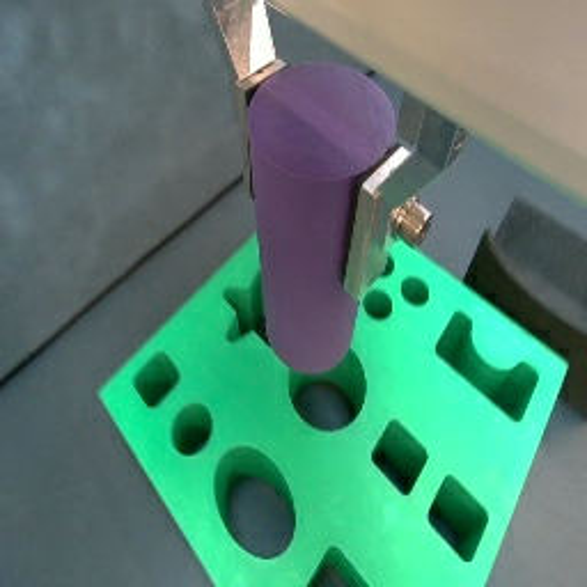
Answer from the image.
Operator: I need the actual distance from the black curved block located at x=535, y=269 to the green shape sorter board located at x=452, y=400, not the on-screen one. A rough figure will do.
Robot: 177 mm
